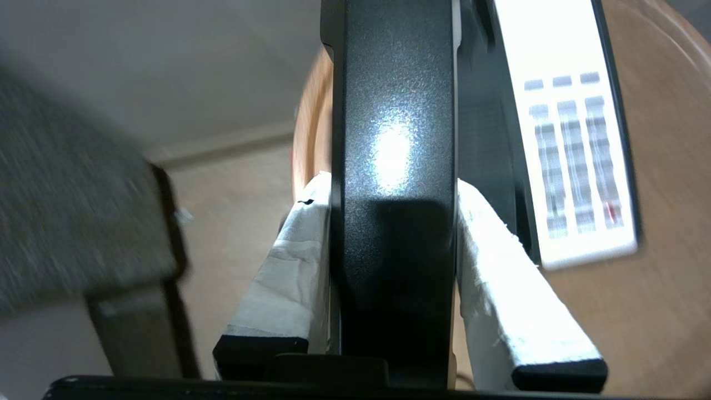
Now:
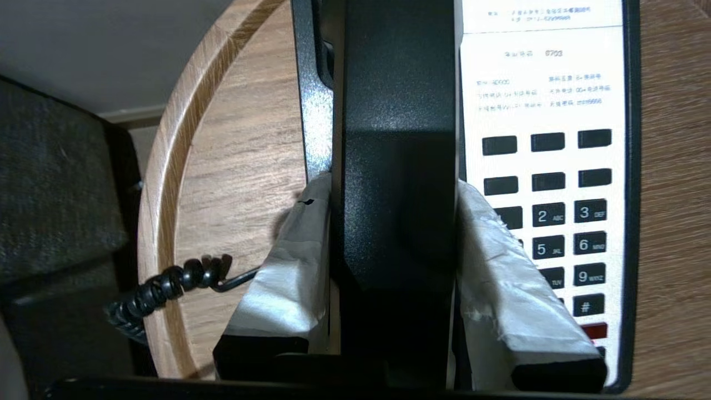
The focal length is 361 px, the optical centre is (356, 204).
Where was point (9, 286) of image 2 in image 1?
[101, 296]
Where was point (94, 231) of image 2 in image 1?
[156, 255]
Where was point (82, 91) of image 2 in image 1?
[147, 133]
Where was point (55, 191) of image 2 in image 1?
[128, 217]
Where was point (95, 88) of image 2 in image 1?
[158, 130]
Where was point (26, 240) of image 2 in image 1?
[115, 254]
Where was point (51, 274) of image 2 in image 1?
[126, 290]
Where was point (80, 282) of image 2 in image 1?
[145, 302]
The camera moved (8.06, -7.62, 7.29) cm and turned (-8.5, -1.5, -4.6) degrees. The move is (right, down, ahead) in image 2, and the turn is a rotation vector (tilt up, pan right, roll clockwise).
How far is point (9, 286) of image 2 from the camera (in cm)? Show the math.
In image 1: (101, 296)
Lens distortion: small
Corrected for the turn = (101, 296) rotated by (8.5, 1.5, 4.6) degrees = (116, 220)
Shift in x = 116 - 9 = 107 px
Pixels from centre = 116 - 356 = -240 px
Depth = (focal length * move right - pixels from centre * move ahead) / shift = (361 * 8.06 - (-240) * 7.29) / 107 = (2909.66 - (-1749.6)) / 107 = 4659.26 / 107 = 43.5 cm
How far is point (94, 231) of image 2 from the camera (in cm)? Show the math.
In image 1: (156, 255)
Lens distortion: small
Corrected for the turn = (156, 255) rotated by (8.5, 1.5, 4.6) degrees = (168, 185)
Shift in x = 168 - 94 = 74 px
Pixels from centre = 168 - 356 = -188 px
Depth = (focal length * move right - pixels from centre * move ahead) / shift = (361 * 8.06 - (-188) * 7.29) / 74 = (2909.66 - (-1370.52)) / 74 = 4280.18 / 74 = 57.8 cm
